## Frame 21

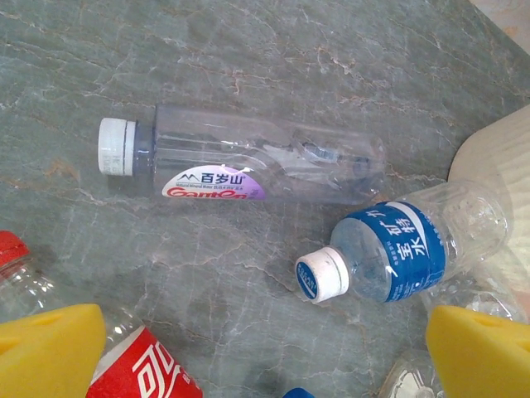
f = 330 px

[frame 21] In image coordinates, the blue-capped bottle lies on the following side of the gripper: right.
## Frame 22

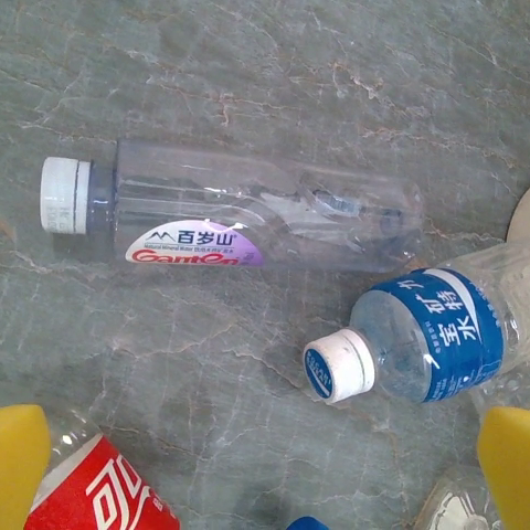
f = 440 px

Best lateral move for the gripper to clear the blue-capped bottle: left.
